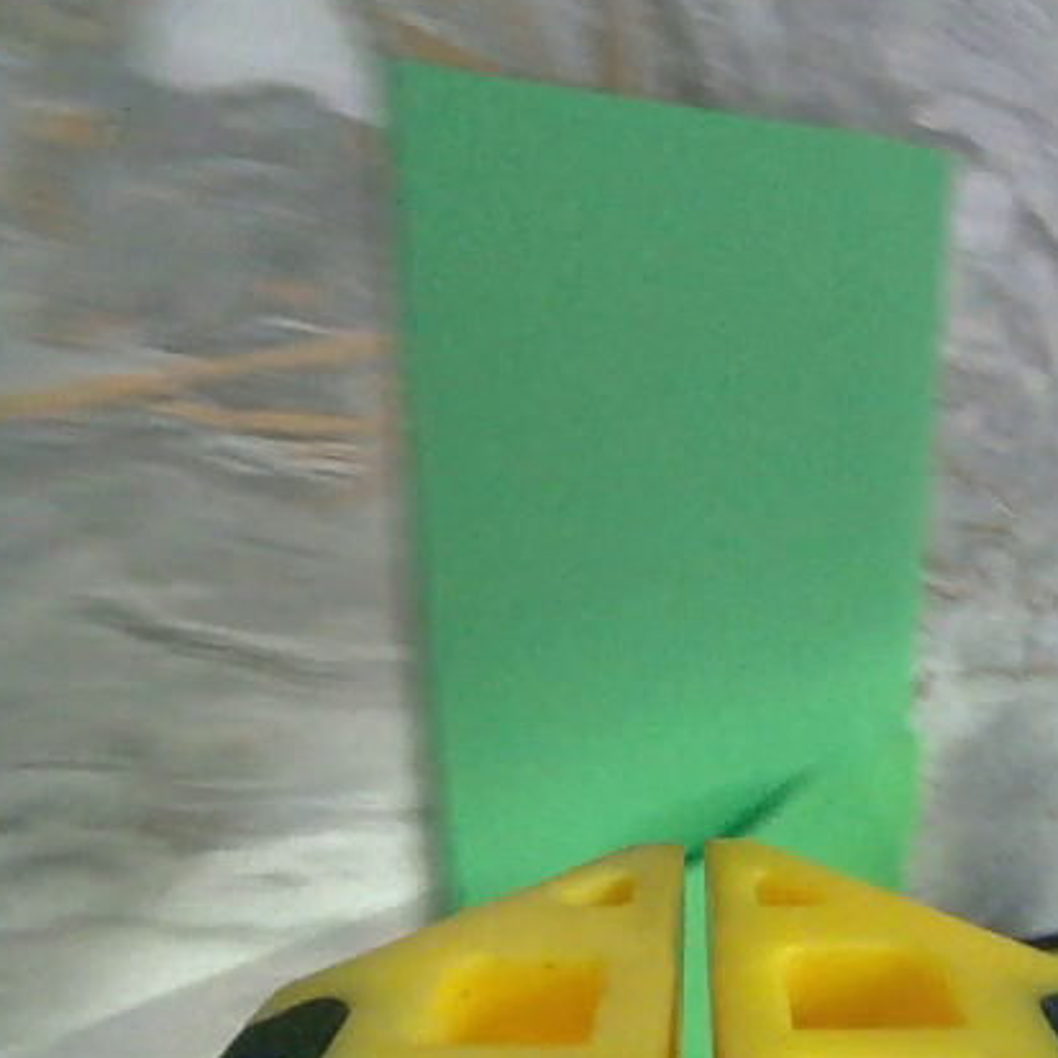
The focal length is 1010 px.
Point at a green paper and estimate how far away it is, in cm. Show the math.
Position in the image: (667, 349)
Endpoints: (669, 105), (685, 840)
Span in the image = √((685 − 669)² + (840 − 105)²) = 735 px
True span ≈ 9.9 cm
Distance from the camera = focal length × true span ÷ span in the image = 1010 × 9.9 ÷ 735 = 13.6 cm
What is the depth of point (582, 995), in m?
0.071
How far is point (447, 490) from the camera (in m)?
0.109
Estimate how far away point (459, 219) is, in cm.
10.6
